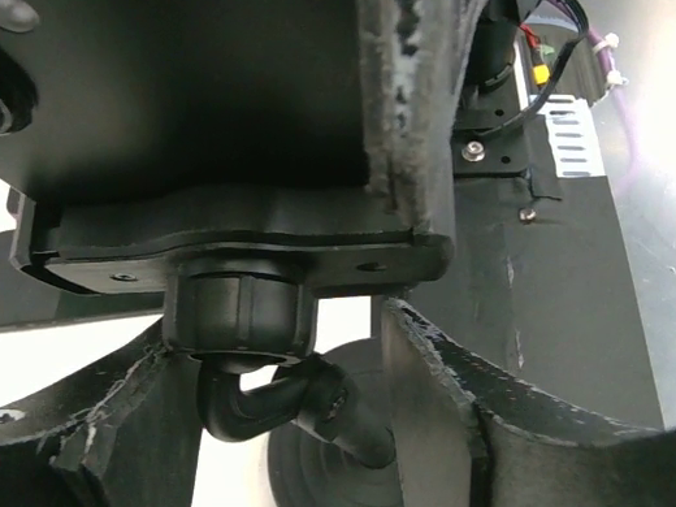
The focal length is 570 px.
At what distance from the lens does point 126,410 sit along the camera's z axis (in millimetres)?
77

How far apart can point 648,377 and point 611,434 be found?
0.902 feet

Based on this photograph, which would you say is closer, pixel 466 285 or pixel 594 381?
pixel 594 381

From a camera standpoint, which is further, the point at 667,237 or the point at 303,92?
the point at 667,237

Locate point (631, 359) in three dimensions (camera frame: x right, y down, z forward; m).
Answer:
(0.154, 0.056, 0.307)

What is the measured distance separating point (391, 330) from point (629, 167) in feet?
0.965

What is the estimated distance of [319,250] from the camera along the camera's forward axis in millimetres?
97

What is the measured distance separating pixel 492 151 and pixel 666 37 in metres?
0.167

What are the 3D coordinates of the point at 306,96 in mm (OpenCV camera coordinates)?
(-4, -22, 78)

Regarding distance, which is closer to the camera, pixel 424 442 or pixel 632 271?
pixel 424 442

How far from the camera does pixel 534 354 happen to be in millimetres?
311

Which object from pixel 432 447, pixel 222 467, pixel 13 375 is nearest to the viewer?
pixel 432 447

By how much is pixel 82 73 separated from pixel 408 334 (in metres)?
0.076

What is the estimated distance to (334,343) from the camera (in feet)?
1.062

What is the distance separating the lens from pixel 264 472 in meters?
0.294

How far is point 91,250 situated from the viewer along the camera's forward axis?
10.2 centimetres

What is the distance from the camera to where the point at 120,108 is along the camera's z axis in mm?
78

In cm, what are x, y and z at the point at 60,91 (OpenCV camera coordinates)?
(-3.8, -2.2, 7.4)

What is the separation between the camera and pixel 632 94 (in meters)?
0.388

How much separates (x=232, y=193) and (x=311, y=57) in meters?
0.033

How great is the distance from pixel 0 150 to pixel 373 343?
0.256 m

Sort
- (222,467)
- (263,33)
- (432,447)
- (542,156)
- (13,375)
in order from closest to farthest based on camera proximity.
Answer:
(263,33), (432,447), (222,467), (13,375), (542,156)

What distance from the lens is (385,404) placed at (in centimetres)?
30.5
